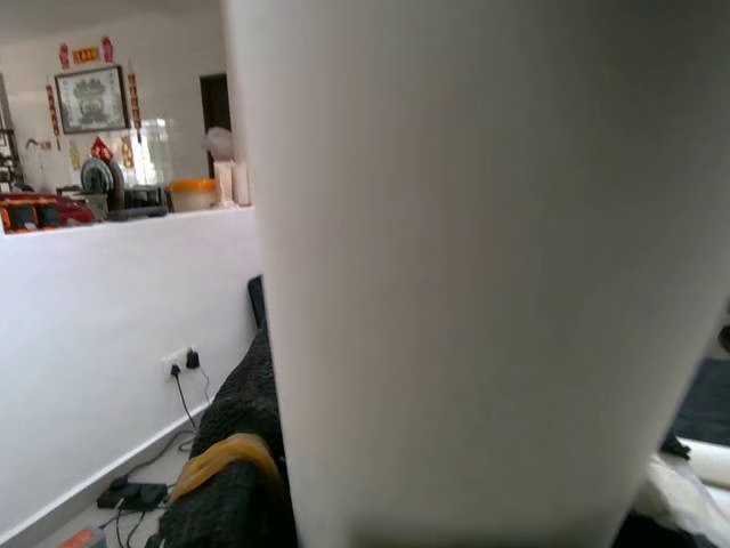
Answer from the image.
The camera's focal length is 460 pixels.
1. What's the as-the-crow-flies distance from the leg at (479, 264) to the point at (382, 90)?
1.8 centimeters.
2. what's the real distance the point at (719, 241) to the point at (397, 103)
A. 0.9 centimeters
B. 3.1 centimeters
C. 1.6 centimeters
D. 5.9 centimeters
B
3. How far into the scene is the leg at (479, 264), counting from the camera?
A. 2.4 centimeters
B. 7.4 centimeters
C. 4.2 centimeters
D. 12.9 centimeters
C
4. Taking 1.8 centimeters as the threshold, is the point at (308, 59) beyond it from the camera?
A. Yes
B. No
A
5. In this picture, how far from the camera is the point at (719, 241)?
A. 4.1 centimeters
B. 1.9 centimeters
A
